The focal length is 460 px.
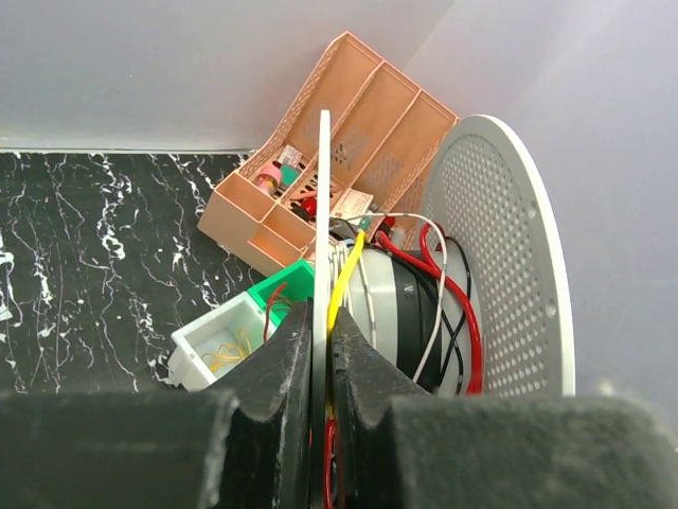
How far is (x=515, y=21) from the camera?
2.526 ft

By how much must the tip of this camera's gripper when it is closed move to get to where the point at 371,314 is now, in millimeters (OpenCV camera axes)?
(18, 4, 30)

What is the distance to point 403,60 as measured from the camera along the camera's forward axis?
3.060 ft

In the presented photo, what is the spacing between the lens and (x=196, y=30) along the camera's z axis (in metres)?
0.66

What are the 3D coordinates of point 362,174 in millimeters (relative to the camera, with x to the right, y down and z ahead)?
(48, -161, 928)

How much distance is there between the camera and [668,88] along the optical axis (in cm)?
62.9

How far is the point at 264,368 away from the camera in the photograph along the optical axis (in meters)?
0.09

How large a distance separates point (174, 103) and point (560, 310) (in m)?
0.75

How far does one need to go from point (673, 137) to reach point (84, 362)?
2.669 feet

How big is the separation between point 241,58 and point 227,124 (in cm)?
13.4

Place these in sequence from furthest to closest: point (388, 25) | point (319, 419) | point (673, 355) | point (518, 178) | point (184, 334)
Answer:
point (388, 25), point (673, 355), point (184, 334), point (518, 178), point (319, 419)

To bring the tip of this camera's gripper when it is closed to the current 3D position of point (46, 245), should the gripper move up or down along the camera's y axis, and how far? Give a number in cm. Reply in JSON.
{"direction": "up", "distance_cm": 3.1}

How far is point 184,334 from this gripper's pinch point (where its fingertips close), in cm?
41.5

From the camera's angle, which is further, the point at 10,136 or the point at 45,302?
the point at 10,136

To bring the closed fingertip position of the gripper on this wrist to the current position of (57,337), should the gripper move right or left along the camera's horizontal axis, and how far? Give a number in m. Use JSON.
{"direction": "left", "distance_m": 0.321}

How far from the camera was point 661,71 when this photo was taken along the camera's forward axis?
63.3cm

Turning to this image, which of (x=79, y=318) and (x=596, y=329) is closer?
(x=79, y=318)

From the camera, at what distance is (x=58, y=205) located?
62.0 centimetres

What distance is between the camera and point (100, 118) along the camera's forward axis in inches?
27.21

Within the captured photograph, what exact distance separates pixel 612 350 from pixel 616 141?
12.58 inches

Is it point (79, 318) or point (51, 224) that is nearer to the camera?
point (79, 318)

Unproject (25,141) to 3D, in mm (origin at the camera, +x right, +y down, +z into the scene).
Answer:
(-453, -163, 646)

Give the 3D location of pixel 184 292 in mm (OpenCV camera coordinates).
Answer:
(-219, 53, 644)

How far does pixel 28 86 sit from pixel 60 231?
0.20 meters

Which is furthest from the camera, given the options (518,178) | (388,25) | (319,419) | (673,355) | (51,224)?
(388,25)

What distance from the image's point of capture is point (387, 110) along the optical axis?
2.736 feet

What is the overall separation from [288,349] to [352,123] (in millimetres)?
816
